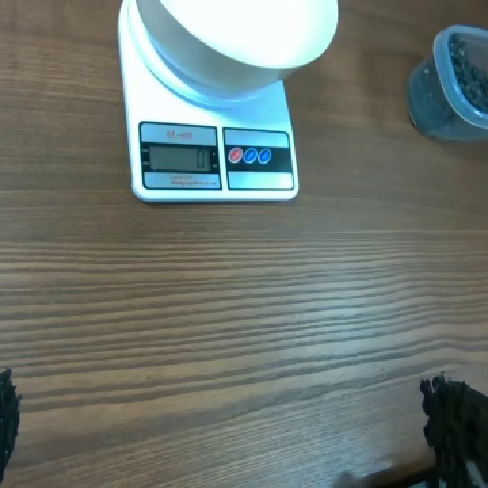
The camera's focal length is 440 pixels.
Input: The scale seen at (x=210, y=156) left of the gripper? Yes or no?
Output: Yes.
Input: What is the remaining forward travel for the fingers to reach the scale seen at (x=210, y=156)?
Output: Roughly 29.3 cm.
